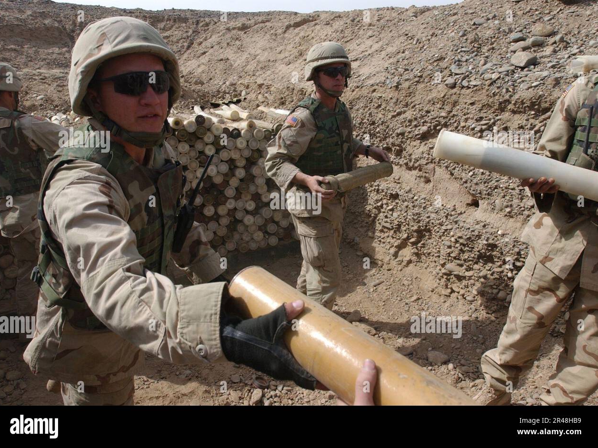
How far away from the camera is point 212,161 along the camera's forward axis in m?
5.65

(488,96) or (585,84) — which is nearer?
(585,84)

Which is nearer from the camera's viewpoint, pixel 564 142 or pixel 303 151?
pixel 564 142

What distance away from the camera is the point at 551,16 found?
5.78m

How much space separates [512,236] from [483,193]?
2.04ft

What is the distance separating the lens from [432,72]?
5816mm

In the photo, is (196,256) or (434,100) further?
(434,100)

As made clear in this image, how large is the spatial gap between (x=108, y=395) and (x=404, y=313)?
362 centimetres

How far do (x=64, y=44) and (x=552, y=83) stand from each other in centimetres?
1491

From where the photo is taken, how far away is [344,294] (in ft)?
18.1

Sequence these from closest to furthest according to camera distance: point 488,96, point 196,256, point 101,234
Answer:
1. point 101,234
2. point 196,256
3. point 488,96

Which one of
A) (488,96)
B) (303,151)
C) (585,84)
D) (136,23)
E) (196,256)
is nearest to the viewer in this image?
(136,23)

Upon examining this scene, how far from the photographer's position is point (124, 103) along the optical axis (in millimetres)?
1831

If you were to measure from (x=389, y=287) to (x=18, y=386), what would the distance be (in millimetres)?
4236

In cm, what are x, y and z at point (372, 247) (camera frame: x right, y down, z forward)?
(109, 34, 617)

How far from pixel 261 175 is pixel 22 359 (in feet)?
11.7

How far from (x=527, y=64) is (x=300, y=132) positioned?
3.07 m

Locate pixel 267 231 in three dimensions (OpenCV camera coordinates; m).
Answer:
(-0.48, 0.12, 6.35)

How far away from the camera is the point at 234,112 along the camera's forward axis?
6235mm

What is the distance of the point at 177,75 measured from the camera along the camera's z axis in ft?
7.23

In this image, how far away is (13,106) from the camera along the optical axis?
4.42 m

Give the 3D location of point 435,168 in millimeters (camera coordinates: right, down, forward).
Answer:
(1752, -719, 5366)

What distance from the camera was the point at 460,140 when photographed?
2.64 m
